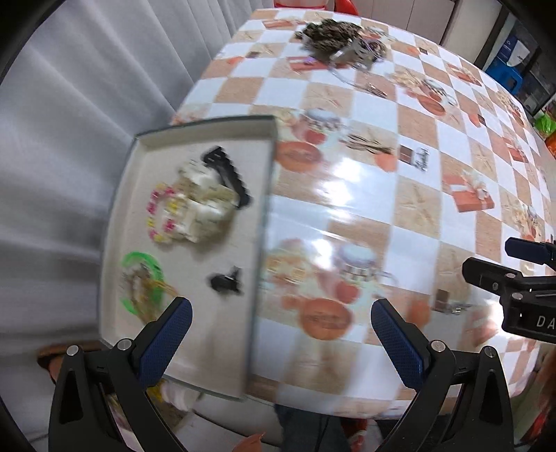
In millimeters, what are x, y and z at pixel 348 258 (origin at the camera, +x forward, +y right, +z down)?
(206, 68, 21)

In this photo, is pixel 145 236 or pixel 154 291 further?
pixel 145 236

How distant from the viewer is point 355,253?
20.6cm

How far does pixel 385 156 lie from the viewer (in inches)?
8.72

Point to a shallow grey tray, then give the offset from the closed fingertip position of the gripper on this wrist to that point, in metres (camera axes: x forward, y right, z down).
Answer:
[268, 195], offset (0.081, -0.012, -0.077)

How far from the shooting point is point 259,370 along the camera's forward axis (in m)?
0.192

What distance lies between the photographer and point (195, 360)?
19.9 centimetres

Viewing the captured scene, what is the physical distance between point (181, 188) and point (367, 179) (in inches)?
8.08

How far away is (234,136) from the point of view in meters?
0.244

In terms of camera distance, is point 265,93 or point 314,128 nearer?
point 314,128

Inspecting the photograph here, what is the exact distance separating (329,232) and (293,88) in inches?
8.50

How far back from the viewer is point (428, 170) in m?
0.213

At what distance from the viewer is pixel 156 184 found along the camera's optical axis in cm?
24.8

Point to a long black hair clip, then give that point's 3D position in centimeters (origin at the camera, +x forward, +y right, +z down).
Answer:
(228, 177), at (22.7, -5.7, -6.6)

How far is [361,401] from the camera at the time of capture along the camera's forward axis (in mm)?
171

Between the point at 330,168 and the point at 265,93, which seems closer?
the point at 330,168

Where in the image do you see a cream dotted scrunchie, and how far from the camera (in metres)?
[205,198], 0.182 metres

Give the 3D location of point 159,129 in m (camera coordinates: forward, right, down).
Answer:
(0.231, -0.164, -0.146)

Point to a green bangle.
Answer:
(139, 278)

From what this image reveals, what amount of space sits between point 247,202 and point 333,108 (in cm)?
17.0

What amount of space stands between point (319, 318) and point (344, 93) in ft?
0.959

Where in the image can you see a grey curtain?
(70, 139)
